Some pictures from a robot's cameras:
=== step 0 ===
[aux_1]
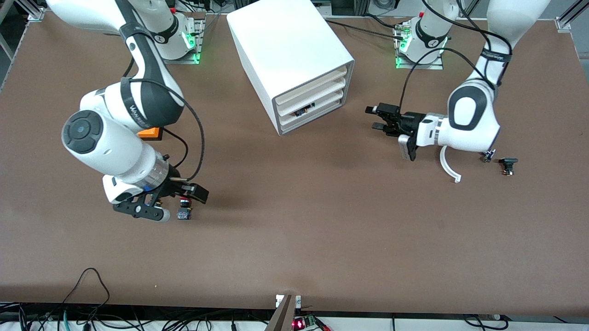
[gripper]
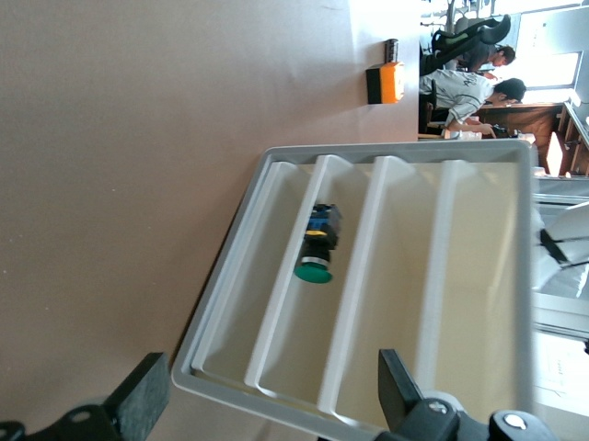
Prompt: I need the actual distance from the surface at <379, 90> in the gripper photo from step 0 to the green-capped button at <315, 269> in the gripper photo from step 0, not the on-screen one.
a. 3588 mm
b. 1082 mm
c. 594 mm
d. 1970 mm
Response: c.

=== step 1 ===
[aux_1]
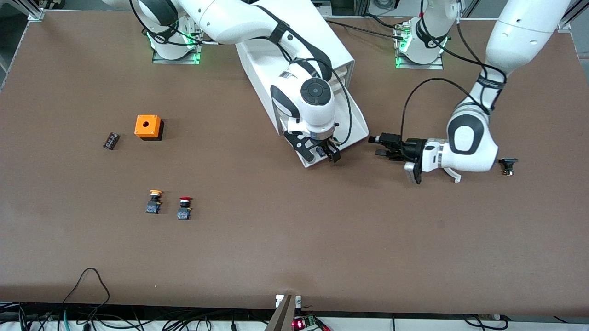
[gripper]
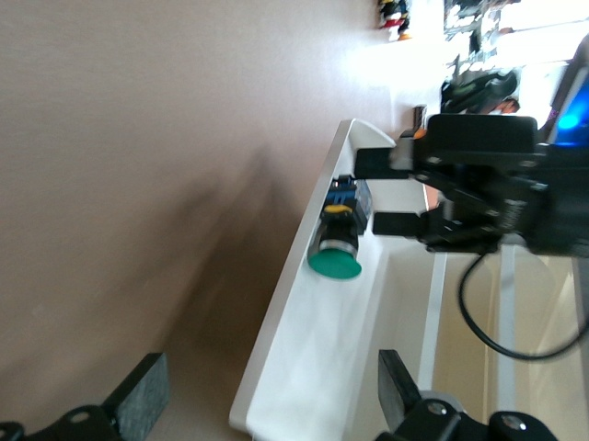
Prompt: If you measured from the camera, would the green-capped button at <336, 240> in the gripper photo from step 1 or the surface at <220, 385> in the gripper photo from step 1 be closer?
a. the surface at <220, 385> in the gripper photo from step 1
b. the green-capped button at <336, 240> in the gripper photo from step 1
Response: b.

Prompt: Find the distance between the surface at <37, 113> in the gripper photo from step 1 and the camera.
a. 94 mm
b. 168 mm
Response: b.

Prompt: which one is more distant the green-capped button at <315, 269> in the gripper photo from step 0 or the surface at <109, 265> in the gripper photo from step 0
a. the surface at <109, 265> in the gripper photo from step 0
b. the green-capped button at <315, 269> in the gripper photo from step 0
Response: b.

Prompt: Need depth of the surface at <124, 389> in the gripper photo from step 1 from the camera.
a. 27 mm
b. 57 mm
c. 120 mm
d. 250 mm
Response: c.

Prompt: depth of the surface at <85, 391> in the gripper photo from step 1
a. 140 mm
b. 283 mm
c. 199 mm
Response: c.

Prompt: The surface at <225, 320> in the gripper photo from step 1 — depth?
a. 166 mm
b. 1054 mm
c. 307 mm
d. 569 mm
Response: c.

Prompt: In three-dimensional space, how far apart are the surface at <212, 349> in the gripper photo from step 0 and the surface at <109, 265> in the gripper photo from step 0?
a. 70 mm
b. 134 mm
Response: b.

